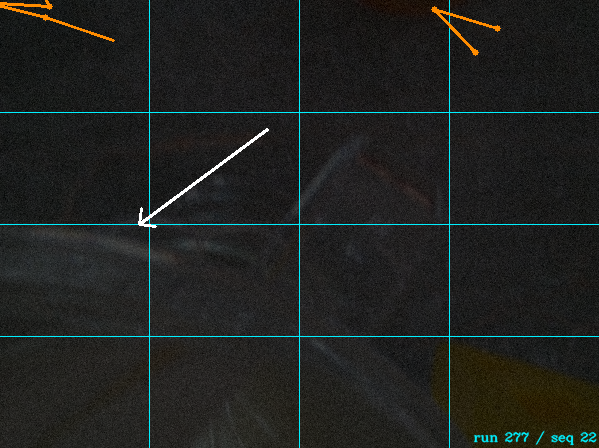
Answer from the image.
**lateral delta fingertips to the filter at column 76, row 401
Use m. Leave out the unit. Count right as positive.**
-0.040

